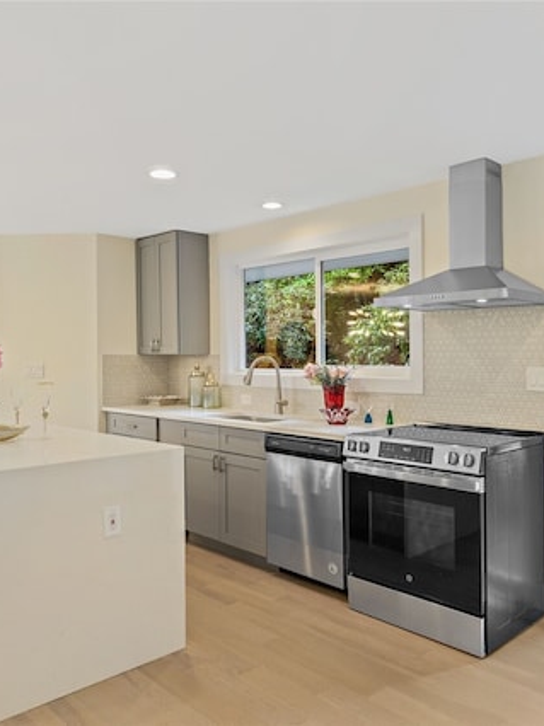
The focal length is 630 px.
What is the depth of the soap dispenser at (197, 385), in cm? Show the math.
Edge pixels: (196, 363), (196, 408)
True span ≈ 37.1 cm
Span in the image = 408 - 363 = 45 px
Depth = focal length × true span / span in the image = 630 × 37.1 / 45 = 519.4 cm
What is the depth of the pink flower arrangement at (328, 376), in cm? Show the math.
Edge pixels: (304, 374), (350, 376)
True span ≈ 30.2 cm
Span in the image = √((350 - 304)² + (376 - 374)²) = 46 px
Depth = focal length × true span / span in the image = 630 × 30.2 / 46 = 413.6 cm
